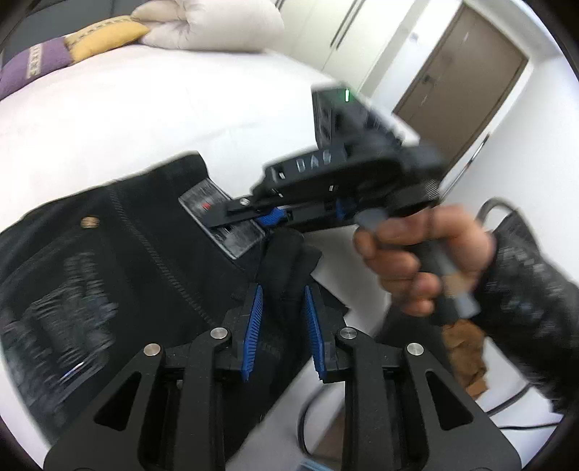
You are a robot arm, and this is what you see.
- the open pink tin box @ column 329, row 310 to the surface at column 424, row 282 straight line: not visible
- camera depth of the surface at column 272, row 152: 36.8cm
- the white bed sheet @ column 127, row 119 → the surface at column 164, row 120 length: 7.9cm
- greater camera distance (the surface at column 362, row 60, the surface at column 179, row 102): the surface at column 362, row 60
